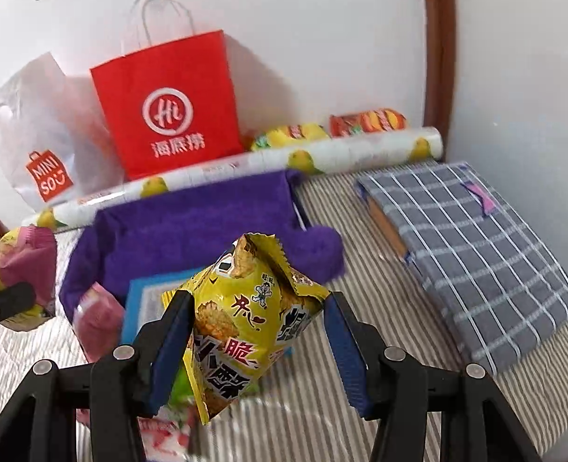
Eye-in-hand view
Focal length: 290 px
- Please report the distance between the lens and the surface at <243, 154>.
(1) 71.3 centimeters (2) 46.2 centimeters
- (2)
- Looking at this photo, what's the depth of the surface at <394, 201>?
(1) 36.8 centimeters (2) 76.3 centimeters
- (1)
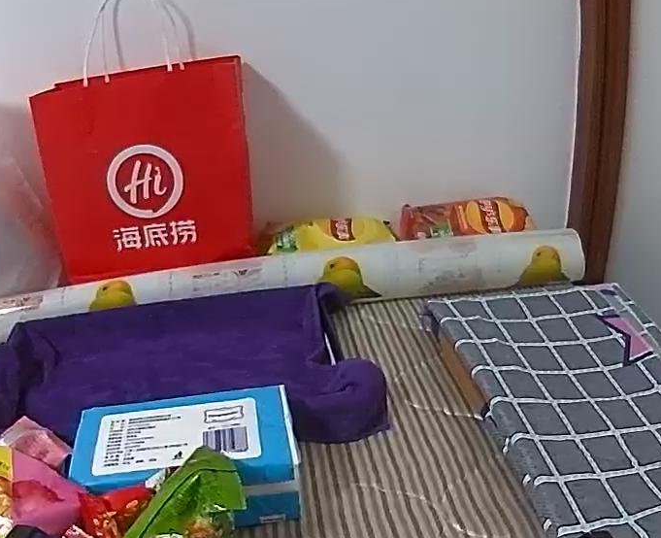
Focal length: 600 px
- Please report the distance between the lens and the surface at <307, 210>.
(1) 79.0 centimeters (2) 49.6 centimeters
- (1)
- Looking at this photo, what's the depth of the surface at <102, 313>?
(1) 162.2 centimeters (2) 60.5 centimeters (3) 99.0 centimeters
- (2)
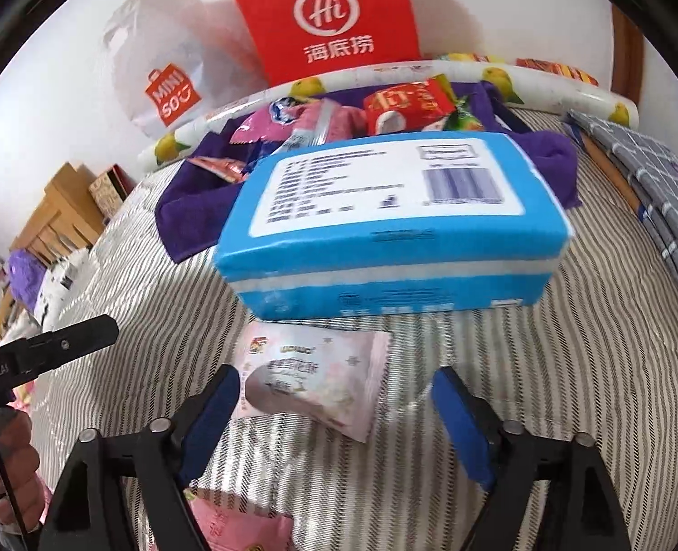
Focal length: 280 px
- Please report the distance between the lens and the surface at <124, 328>.
(1) 28.9 centimeters (2) 11.6 centimeters (3) 18.3 centimeters (4) 7.3 centimeters
- (3)
- Looking at this photo, what's the depth of the surface at <408, 414>?
(1) 10.8 centimeters (2) 5.9 centimeters
- (1)
